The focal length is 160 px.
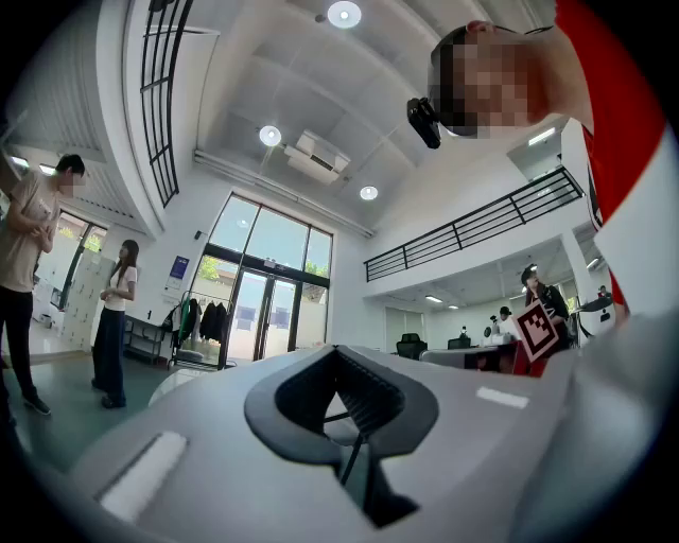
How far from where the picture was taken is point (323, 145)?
339.3 cm

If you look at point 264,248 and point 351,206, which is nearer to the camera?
point 264,248

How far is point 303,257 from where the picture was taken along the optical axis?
4.739 metres

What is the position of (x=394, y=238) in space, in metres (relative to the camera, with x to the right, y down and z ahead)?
(1.833, -1.023, 5.022)

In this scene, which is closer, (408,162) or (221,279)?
(221,279)

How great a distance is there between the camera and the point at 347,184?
5.126 meters

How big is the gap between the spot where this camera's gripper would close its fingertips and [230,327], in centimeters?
398.7

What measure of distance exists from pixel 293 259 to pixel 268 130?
334.4cm

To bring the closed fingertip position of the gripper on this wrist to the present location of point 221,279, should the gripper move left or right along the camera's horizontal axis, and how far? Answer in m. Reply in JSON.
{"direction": "left", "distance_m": 2.666}

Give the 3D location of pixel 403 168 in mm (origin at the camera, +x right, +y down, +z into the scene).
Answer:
(2167, -3350, 4561)

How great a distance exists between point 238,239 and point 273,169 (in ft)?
8.184

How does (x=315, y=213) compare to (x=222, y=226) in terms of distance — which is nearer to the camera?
(x=222, y=226)

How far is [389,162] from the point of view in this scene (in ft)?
14.580

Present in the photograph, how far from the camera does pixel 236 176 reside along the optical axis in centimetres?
347.6

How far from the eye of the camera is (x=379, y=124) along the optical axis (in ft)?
11.555

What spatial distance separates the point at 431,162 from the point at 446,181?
1.050 meters

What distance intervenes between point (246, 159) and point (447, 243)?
6094mm

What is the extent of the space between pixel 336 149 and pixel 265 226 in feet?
9.336

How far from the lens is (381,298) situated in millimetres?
5866

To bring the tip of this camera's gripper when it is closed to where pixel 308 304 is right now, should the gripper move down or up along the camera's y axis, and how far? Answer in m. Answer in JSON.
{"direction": "down", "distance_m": 0.948}

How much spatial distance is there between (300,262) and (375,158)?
3981 millimetres

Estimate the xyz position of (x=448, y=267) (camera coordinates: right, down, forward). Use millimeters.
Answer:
(2654, -36, 3418)

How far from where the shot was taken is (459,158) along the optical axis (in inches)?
137.42

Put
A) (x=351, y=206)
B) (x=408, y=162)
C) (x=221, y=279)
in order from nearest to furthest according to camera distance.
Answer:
(x=221, y=279) < (x=408, y=162) < (x=351, y=206)

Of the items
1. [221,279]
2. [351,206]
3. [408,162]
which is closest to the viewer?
[221,279]

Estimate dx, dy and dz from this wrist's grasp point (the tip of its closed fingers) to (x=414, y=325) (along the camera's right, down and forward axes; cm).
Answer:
(357.7, 257.6, 678.5)

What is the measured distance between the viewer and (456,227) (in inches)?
134.46
